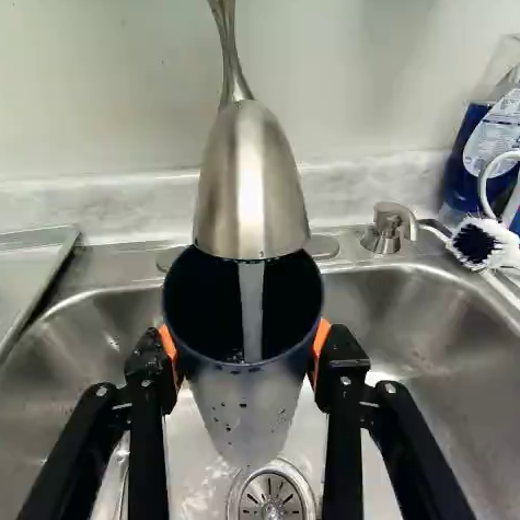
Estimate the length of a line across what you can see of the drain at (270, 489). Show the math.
Real size: about 10.4 cm
Edges: (231, 489), (310, 489)
Size in pixels = 310 - 231 = 79 px
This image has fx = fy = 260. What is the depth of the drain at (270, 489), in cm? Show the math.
Depth = focal length * real size / size in pixels = 260 * 10.4 / 79 = 34.2 cm
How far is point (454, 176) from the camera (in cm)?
39.0
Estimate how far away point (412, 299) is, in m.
0.371
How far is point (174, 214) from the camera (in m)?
0.418
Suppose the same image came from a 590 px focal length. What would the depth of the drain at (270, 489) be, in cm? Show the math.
Depth = focal length * real size / size in pixels = 590 * 10.4 / 79 = 77.7 cm
